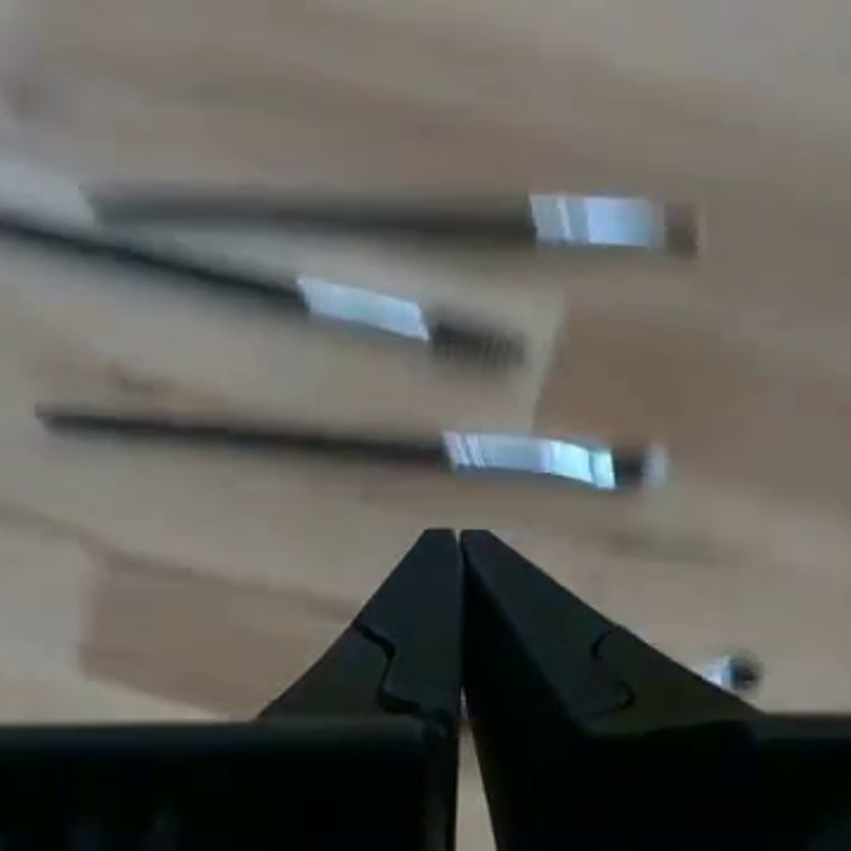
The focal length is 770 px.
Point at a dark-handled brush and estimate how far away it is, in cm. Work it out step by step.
Location: (608, 469)
Edge pixels: (42, 421), (667, 469)
Size in pixels = √((667 − 42)² + (469 − 421)²) = 627 px
Real size ≈ 16.0 cm
Depth = focal length × real size / size in pixels = 770 × 16.0 / 627 = 19.6 cm
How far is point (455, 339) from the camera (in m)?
0.187
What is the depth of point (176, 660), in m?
0.210
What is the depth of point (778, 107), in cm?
17.0
